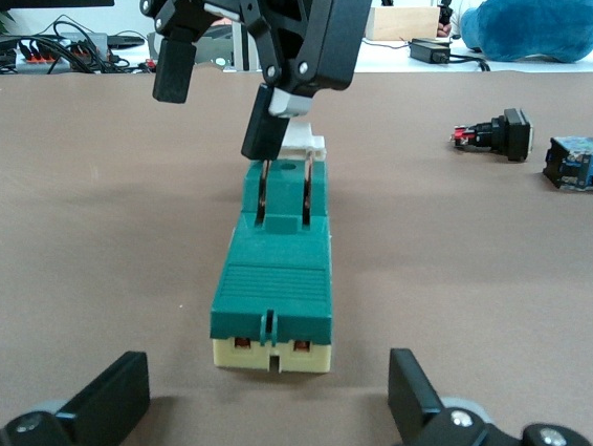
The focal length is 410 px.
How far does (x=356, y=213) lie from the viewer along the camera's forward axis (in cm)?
26.4

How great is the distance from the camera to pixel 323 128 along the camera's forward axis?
421 mm

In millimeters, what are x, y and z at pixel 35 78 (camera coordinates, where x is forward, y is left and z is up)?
(674, 442, 245)

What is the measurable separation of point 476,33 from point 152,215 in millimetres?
883

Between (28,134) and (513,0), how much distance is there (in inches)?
34.52

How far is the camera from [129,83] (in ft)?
2.061

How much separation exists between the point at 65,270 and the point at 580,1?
95.5 cm

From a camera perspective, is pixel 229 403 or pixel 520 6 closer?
pixel 229 403

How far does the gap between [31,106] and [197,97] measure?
0.673 feet

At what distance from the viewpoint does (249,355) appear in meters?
0.148

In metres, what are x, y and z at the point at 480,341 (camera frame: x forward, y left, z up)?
(0.168, -0.076, -0.049)

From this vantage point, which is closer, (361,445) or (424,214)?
(361,445)

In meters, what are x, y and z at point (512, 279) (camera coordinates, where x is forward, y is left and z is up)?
(0.203, -0.108, -0.028)

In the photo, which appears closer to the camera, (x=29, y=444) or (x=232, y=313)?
(x=29, y=444)

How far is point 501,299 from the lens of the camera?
0.626 feet

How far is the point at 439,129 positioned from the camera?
42.1 centimetres

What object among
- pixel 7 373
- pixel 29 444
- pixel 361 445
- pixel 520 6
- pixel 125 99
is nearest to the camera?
pixel 29 444

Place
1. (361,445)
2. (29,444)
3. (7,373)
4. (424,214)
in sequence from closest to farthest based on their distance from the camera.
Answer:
(29,444), (361,445), (7,373), (424,214)

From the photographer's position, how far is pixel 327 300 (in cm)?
14.5

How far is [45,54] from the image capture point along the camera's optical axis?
2.442 feet

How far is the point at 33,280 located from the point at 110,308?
51 millimetres

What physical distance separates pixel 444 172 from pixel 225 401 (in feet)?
0.821

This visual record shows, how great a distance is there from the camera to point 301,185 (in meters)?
0.192
